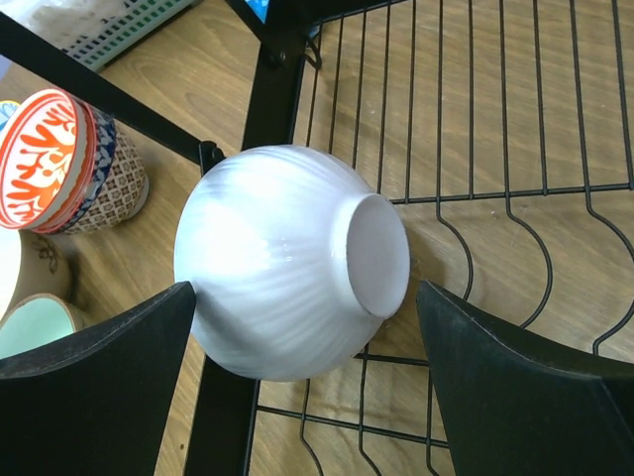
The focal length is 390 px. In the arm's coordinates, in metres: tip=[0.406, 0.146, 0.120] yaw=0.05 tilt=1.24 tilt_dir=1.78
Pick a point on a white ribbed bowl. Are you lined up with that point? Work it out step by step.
White ribbed bowl: at (291, 253)
Going straight down, the gripper lands at: (303, 291)
Error right in the image ≈ 0.006 m, ignoring height (the point only appears left of the landing spot because of the viewpoint)
Error up in the image ≈ 0.009 m
Image right, in the arm's axes = (cos(yaw), sin(yaw)) = (cos(0.05), sin(0.05)) = (0.999, 0.050)
Image up, in the arm's axes = (-sin(yaw), cos(yaw)) = (-0.050, 0.999)
Move = error right * image right + error up * image up = 0.006 * (0.999, 0.050) + 0.009 * (-0.050, 0.999) = (0.006, 0.009) m
Goal = tip + move = (0.406, 0.146) + (0.006, 0.009) = (0.412, 0.155) m
Length of the move = sqrt(0.006^2 + 0.009^2) = 0.011 m
Lined up (within 0.02 m)? 0.011 < 0.02, so yes
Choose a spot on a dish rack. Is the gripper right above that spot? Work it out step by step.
Dish rack: at (421, 131)
Going straight down, the gripper lands at: (303, 291)
Error right in the image ≈ 0.036 m
Error up in the image ≈ 0.122 m
Image right, in the arm's axes = (cos(yaw), sin(yaw)) = (cos(0.05), sin(0.05)) = (0.999, 0.050)
Image up, in the arm's axes = (-sin(yaw), cos(yaw)) = (-0.050, 0.999)
Move = error right * image right + error up * image up = 0.036 * (0.999, 0.050) + 0.122 * (-0.050, 0.999) = (0.030, 0.124) m
Goal = tip + move = (0.406, 0.146) + (0.030, 0.124) = (0.436, 0.270) m
Length of the move = sqrt(0.030^2 + 0.124^2) = 0.128 m
Lined up (within 0.02 m)? 0.128 >= 0.02, so no
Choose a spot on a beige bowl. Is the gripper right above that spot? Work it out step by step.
Beige bowl: at (34, 265)
Going straight down, the gripper lands at: (303, 291)
Error right in the image ≈ -0.286 m
Error up in the image ≈ 0.058 m
Image right, in the arm's axes = (cos(yaw), sin(yaw)) = (cos(0.05), sin(0.05)) = (0.999, 0.050)
Image up, in the arm's axes = (-sin(yaw), cos(yaw)) = (-0.050, 0.999)
Move = error right * image right + error up * image up = -0.286 * (0.999, 0.050) + 0.058 * (-0.050, 0.999) = (-0.289, 0.044) m
Goal = tip + move = (0.406, 0.146) + (-0.289, 0.044) = (0.117, 0.190) m
Length of the move = sqrt((-0.289)^2 + 0.044^2) = 0.292 m
Lined up (within 0.02 m)? 0.292 >= 0.02, so no
